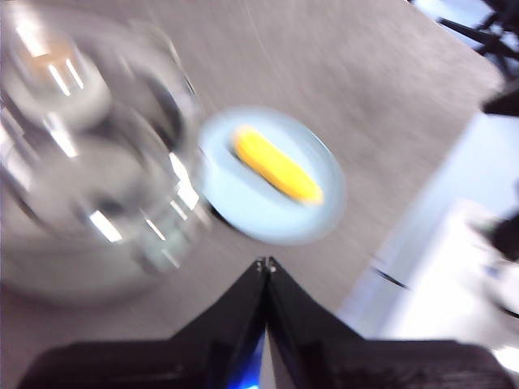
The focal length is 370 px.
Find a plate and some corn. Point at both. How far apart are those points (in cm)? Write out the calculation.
Plate: at (235, 203), depth ≈ 47.8 cm
Corn: at (276, 166), depth ≈ 49.1 cm
Gap in the image plane ≈ 7.2 cm
Depth gap = 49.1 − 47.8 = 1.3 cm
Total distance = √(gap in the image plane² + depth gap²) = √(7.2² + 1.3²) = 7.3 cm
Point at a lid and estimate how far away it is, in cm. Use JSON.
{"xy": [89, 154], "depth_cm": 43.9}
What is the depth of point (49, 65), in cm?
27.7
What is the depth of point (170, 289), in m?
0.408
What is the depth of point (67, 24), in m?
0.372
